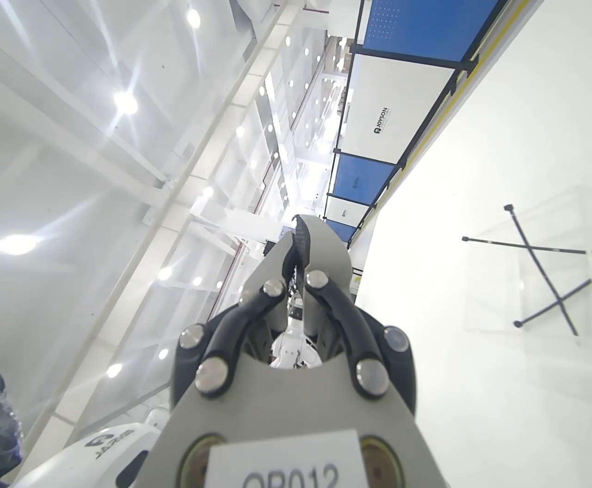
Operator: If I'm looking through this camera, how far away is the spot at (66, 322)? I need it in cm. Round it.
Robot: I'd estimate 305 centimeters.
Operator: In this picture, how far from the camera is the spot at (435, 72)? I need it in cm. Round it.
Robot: Depth: 203 centimeters.
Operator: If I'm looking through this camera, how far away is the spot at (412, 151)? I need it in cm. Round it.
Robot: About 293 centimeters.
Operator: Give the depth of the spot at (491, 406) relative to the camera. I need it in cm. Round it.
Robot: Maybe 18 centimeters.
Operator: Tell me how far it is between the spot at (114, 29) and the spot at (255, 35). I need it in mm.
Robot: roughly 3239 millimeters
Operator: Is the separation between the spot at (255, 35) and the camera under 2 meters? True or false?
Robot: False.
